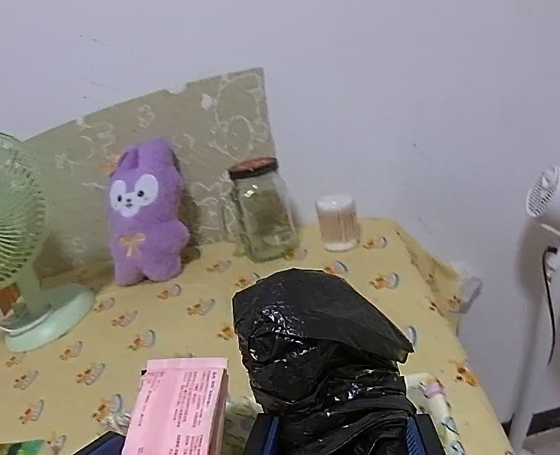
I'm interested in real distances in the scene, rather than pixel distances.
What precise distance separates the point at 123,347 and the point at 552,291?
0.660 m

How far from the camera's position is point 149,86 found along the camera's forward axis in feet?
2.170

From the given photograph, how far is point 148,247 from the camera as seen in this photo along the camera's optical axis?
2.057 ft

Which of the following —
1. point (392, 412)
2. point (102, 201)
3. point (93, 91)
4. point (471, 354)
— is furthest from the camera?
point (471, 354)

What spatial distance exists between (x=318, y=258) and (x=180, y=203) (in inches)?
9.37

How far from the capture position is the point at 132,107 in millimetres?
673

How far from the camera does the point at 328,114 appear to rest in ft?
2.219

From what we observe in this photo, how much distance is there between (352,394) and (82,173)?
725 millimetres

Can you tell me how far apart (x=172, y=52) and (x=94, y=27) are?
0.155 meters

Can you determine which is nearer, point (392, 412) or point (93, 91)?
point (392, 412)

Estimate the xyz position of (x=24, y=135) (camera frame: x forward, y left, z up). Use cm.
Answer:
(67.9, 47.7, 19.6)

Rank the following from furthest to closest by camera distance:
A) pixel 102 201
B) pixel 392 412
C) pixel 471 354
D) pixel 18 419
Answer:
pixel 471 354 > pixel 102 201 > pixel 18 419 > pixel 392 412

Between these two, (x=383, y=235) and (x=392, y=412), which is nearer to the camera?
(x=392, y=412)

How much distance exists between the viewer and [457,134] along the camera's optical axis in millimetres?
677

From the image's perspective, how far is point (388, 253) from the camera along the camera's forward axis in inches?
22.58

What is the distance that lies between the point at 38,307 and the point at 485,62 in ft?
2.719

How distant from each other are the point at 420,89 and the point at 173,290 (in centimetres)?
50.1

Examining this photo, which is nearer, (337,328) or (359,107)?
(337,328)

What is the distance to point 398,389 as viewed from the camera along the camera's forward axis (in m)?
0.115

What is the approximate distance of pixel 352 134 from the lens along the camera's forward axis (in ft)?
2.251

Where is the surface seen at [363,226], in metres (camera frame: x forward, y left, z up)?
(0.679, -0.134, 0.003)

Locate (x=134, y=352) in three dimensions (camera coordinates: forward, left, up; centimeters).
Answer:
(46.9, 17.7, -14.0)

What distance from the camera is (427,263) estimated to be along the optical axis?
2.353 feet
